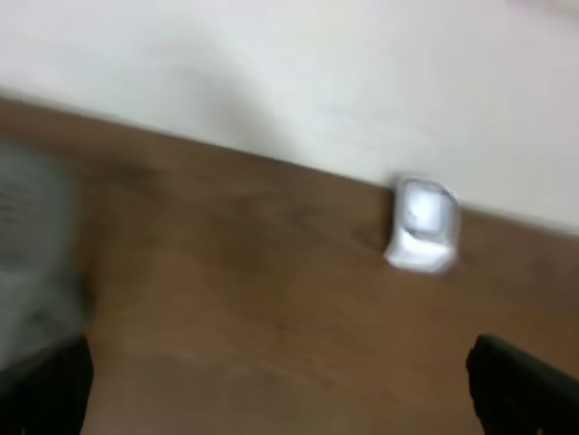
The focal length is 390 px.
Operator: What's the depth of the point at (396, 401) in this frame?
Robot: Looks like 54.6 cm.
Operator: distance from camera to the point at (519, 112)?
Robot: The point at (519, 112) sits about 53.0 cm away.
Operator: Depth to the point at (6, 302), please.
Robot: That's 46.1 cm.
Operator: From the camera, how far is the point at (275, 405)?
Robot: It's roughly 50.8 cm from the lens.
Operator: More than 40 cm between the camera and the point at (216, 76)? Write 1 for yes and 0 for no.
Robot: 1
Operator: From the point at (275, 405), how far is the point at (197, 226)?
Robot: That's roughly 27.7 cm.
